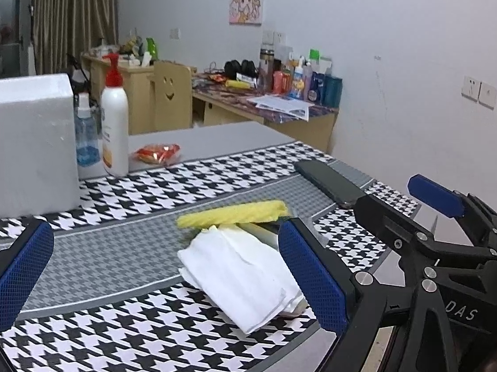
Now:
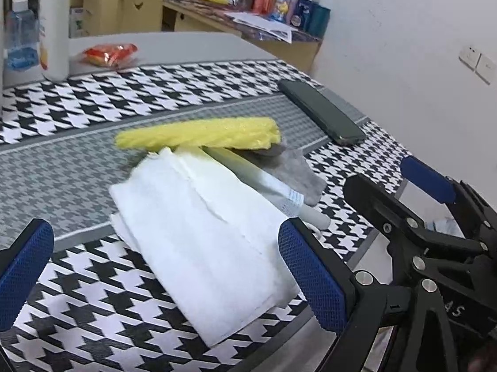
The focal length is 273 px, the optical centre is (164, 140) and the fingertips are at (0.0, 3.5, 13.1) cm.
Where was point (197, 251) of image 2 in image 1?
[236, 284]
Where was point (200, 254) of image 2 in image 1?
[238, 285]
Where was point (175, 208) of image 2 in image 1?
[221, 261]
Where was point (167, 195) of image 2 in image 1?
[215, 254]
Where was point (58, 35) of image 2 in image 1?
[121, 141]
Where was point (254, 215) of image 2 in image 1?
[271, 261]
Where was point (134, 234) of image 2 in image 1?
[196, 278]
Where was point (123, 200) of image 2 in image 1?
[187, 258]
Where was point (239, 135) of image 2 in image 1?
[258, 214]
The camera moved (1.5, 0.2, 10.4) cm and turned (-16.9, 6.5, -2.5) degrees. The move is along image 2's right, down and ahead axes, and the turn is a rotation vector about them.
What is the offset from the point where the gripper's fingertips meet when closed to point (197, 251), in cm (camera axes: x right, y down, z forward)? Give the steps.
Match in image 1: (236, 284)
Lens distortion: too large to triangulate
Depth ~ 12.6 cm
Right of the camera ~ 1.6 cm
Down from the camera ~ 5.5 cm
From the fingertips = (right, down, depth) - fingertips = (1.6, 5.5, 12.6) - (0.0, 3.5, 13.1) = (1.6, 2.0, -0.5) cm
Would the fingertips close on that exact spot? maybe
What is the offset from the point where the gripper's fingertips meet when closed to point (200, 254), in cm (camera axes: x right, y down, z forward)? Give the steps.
Match in image 1: (238, 285)
Lens distortion: too large to triangulate
Depth ~ 12.5 cm
Right of the camera ~ 1.7 cm
Down from the camera ~ 5.6 cm
From the fingertips = (right, down, depth) - fingertips = (1.7, 5.6, 12.5) - (0.0, 3.5, 13.1) = (1.7, 2.1, -0.6) cm
Would the fingertips close on that exact spot? no
